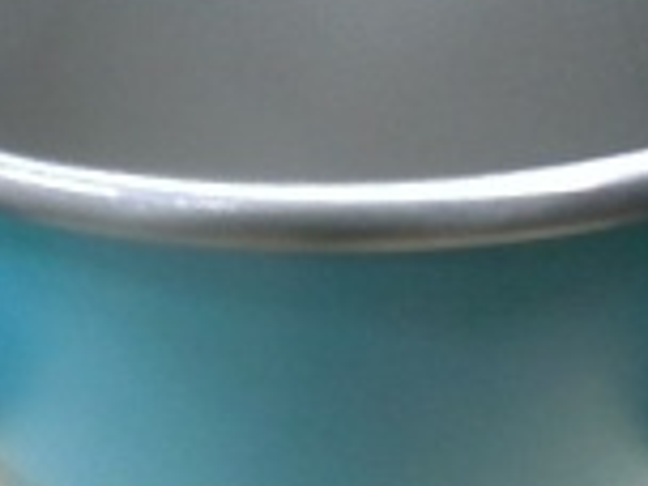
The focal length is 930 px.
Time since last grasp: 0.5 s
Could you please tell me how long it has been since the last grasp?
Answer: 0.5 s
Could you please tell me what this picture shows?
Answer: It is a blurry close-up of a round container with a shiny silver rim, a grey interior and a teal-blue outside.
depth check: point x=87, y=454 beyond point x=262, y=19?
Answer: no
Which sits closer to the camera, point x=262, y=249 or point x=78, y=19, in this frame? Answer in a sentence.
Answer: Of point x=262, y=249 and point x=78, y=19, nearest the camera position is point x=262, y=249.
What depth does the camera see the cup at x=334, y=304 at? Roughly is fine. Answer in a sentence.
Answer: The cup at x=334, y=304 sits 5 cm from the camera.
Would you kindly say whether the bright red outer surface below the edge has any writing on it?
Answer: It's teal-blue, not red; no writing visible.
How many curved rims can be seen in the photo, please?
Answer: There is one curved rim in view.
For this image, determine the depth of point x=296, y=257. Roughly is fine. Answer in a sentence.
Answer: The depth of point x=296, y=257 is 5 cm.
